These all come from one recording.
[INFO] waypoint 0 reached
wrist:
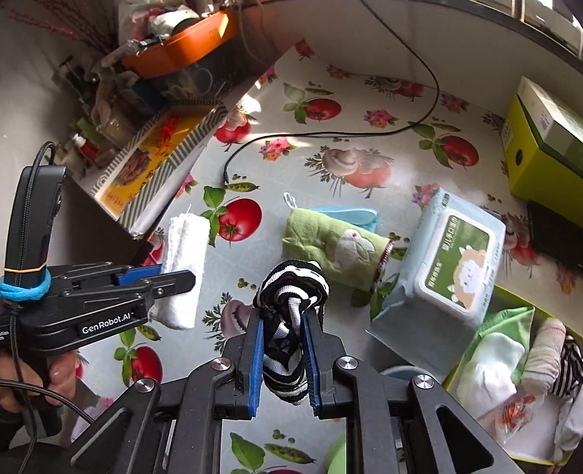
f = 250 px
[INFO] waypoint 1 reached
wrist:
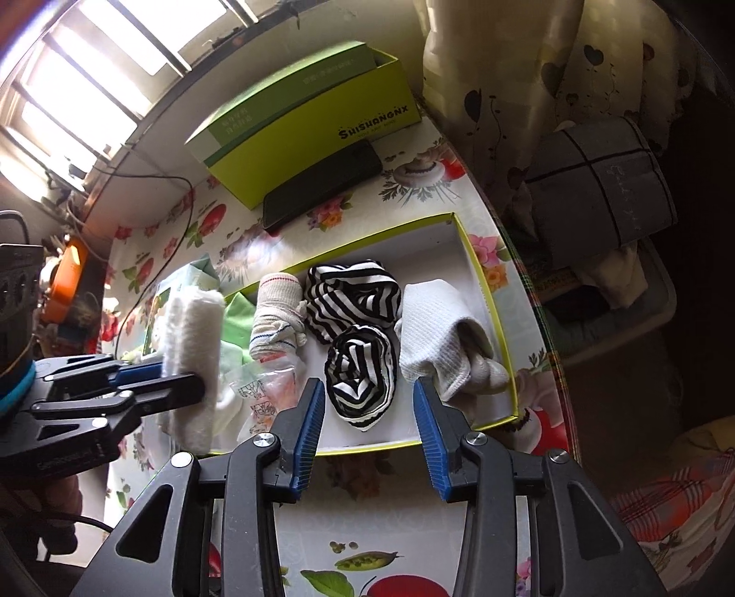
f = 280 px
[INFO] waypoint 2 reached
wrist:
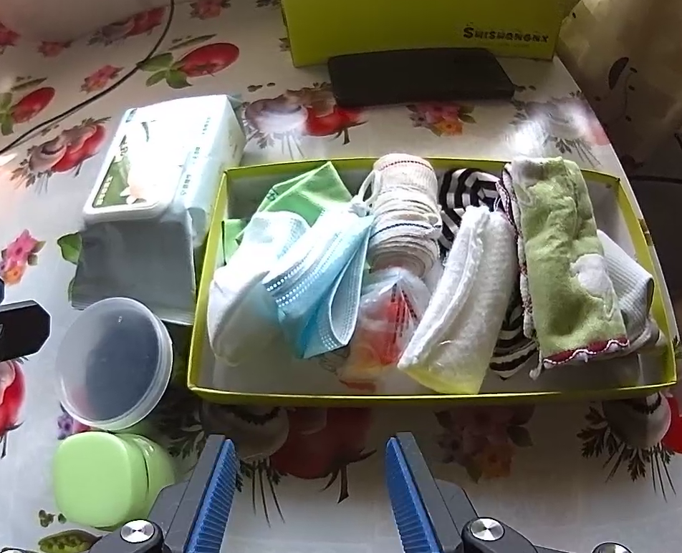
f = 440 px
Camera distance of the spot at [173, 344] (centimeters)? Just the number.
23.4
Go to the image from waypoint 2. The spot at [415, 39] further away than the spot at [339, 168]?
yes
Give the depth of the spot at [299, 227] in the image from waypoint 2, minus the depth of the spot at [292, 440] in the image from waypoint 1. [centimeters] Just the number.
16.1
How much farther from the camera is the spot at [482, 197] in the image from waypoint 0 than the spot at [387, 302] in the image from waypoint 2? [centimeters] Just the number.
4.4
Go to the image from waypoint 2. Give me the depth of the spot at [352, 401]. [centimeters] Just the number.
21.2
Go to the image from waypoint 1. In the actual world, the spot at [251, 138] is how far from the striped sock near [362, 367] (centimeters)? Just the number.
29.3
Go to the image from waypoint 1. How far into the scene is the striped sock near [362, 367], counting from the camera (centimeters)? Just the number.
19.0
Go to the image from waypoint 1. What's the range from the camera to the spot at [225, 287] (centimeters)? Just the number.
32.6
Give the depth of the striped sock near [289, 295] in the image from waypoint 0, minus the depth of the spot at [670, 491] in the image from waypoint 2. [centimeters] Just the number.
-8.5
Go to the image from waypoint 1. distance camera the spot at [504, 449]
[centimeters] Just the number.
7.0
